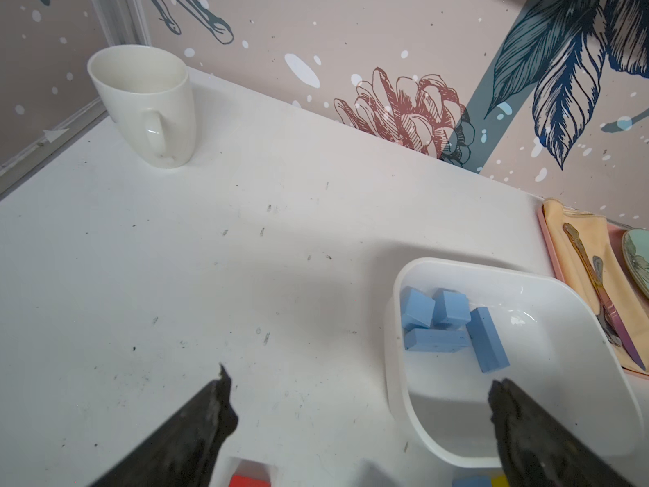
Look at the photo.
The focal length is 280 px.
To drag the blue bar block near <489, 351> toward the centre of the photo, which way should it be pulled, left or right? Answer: left
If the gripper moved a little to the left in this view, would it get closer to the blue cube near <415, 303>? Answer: no
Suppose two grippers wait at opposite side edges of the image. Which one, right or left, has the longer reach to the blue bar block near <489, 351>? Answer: left
